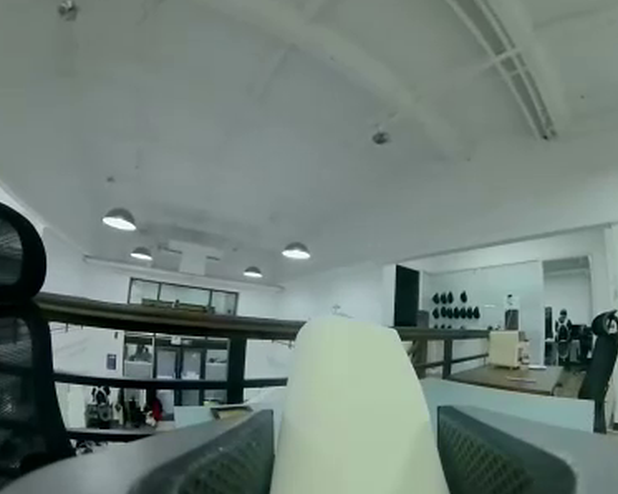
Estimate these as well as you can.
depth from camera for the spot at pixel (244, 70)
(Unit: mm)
2535
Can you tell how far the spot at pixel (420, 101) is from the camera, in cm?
255.6
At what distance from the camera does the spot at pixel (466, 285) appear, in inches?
169.0
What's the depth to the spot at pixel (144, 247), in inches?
221.8
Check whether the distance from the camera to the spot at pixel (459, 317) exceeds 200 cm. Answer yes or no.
yes
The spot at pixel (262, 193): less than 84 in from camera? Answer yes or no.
no
